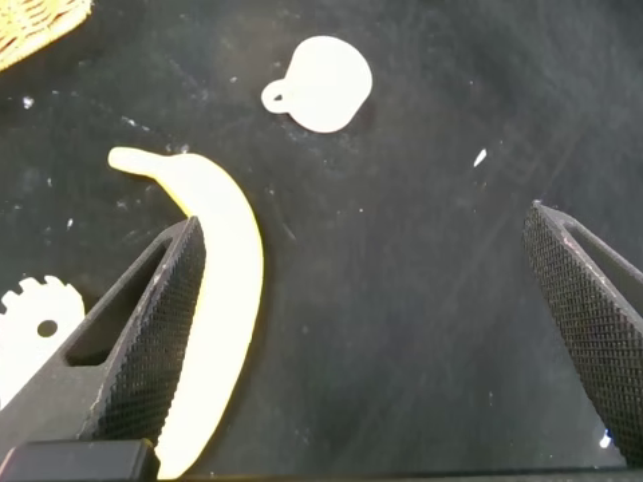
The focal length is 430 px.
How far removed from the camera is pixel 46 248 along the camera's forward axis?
23.4 cm

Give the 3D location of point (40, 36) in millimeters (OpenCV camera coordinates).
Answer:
(-169, -123, 261)

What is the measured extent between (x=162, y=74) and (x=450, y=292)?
0.246m

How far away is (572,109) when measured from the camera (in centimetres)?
41.1

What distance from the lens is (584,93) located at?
42.5 cm

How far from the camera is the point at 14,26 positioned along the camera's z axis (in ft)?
0.800

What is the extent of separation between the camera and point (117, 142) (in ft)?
0.867

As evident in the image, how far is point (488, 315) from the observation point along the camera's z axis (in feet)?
1.012

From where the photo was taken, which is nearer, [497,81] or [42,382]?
[42,382]

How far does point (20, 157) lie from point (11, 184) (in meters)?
0.017

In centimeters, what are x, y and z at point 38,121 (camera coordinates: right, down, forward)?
(-16.5, -7.0, 25.3)

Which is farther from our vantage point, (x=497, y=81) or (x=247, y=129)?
(x=497, y=81)

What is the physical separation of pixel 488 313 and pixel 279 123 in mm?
201

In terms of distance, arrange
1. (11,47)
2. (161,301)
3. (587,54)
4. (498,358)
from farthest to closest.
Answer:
1. (587,54)
2. (498,358)
3. (11,47)
4. (161,301)

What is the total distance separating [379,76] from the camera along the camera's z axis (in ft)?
1.140

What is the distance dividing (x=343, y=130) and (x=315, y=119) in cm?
2.7

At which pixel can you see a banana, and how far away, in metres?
[224,280], 0.232 metres

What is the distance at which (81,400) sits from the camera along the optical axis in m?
0.065
